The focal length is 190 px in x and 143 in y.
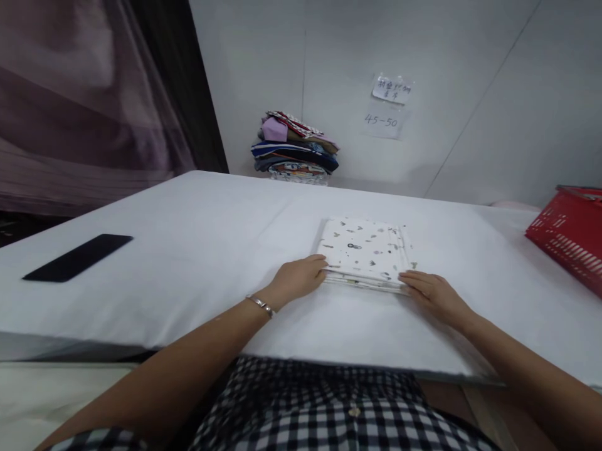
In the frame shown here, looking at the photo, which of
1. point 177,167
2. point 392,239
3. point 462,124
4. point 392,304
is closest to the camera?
point 392,304

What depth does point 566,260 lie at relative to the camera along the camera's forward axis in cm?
43.9

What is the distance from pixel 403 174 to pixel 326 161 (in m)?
0.694

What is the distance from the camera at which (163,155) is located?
4.769ft

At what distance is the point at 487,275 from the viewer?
0.424m

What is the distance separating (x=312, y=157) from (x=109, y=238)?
87.9cm

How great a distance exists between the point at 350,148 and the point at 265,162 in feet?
1.923

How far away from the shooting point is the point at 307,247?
525 millimetres

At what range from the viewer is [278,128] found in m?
0.993

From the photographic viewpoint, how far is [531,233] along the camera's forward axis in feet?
1.838

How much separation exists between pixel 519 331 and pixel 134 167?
1.864 meters

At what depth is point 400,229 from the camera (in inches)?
21.05

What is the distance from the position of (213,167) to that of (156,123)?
0.486 meters

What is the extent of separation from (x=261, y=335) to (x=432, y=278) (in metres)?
0.345

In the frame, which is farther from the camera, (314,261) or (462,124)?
(462,124)

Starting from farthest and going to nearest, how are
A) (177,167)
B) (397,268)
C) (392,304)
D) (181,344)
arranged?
1. (177,167)
2. (397,268)
3. (392,304)
4. (181,344)

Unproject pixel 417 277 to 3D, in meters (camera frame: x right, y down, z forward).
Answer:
(0.237, 0.142, 0.359)

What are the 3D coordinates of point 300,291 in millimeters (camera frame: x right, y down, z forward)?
(3, 148, 333)

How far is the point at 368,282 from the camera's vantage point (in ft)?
1.249

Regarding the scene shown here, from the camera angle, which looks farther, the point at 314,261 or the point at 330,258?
the point at 330,258

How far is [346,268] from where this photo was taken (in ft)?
1.313

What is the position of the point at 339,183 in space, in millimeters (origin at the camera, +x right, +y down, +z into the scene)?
(309, -430, 1474)
